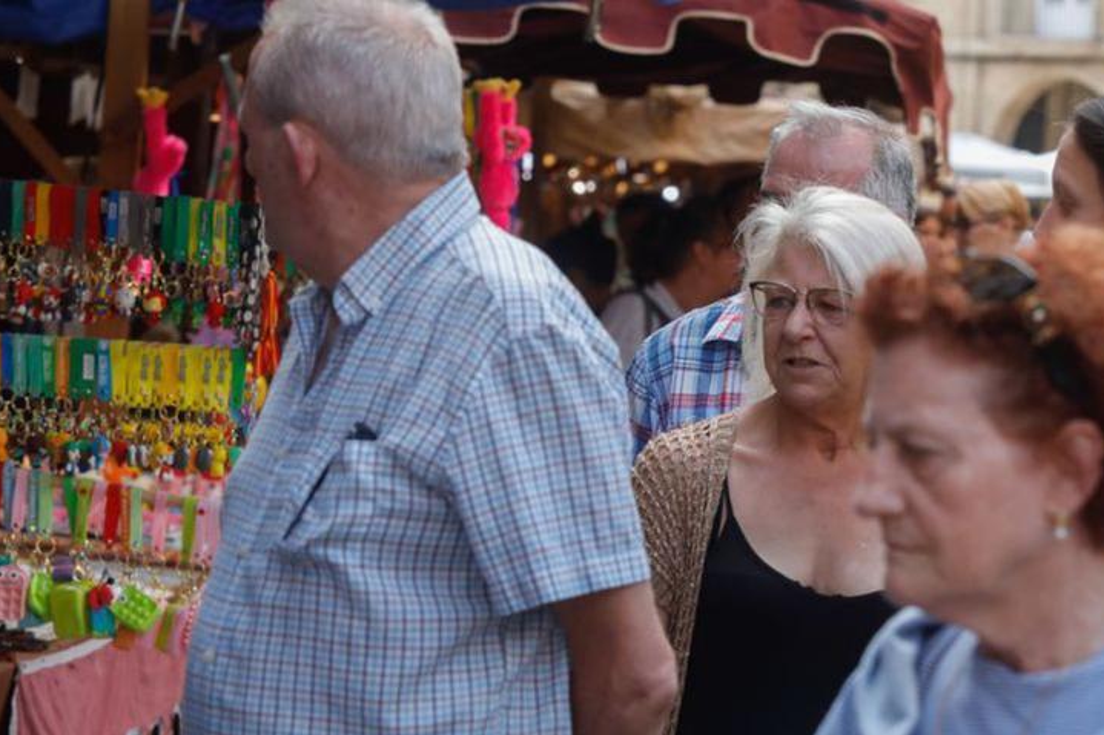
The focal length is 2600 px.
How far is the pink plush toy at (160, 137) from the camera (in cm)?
680.5
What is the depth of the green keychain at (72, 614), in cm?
547.7
